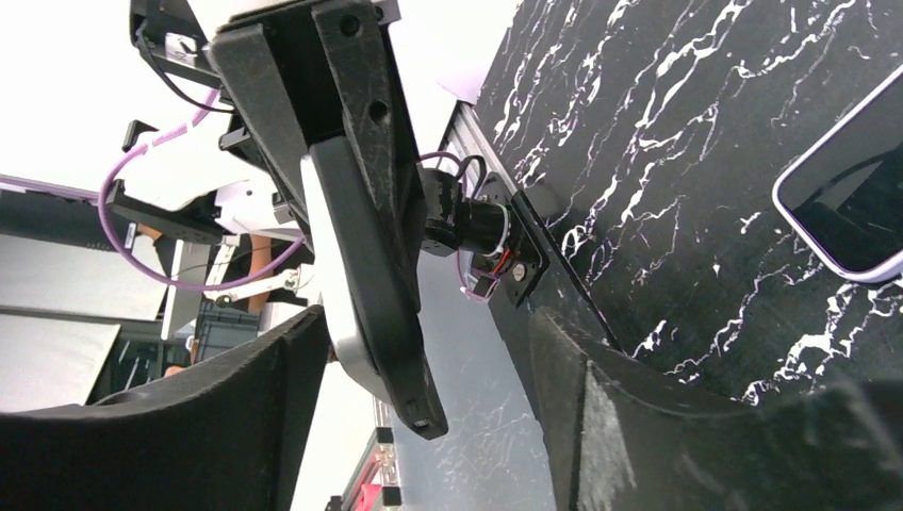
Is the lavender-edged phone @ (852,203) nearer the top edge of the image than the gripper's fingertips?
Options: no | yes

yes

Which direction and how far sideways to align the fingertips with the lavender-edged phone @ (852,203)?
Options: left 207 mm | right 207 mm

right 207 mm

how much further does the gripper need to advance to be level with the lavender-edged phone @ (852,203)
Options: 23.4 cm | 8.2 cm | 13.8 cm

8.2 cm

